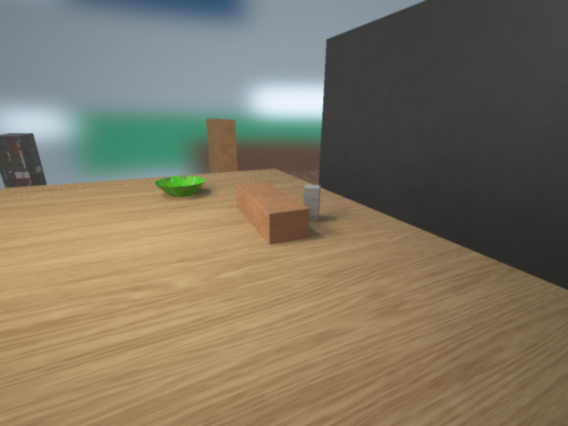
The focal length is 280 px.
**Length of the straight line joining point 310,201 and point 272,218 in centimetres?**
14

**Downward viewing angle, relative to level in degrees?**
19

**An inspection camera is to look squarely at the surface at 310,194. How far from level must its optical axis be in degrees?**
0

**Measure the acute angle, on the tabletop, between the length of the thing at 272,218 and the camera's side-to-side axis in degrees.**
67

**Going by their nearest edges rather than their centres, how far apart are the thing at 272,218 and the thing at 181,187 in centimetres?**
15

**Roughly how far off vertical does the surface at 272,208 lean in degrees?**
89

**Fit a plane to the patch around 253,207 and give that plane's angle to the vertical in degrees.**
1

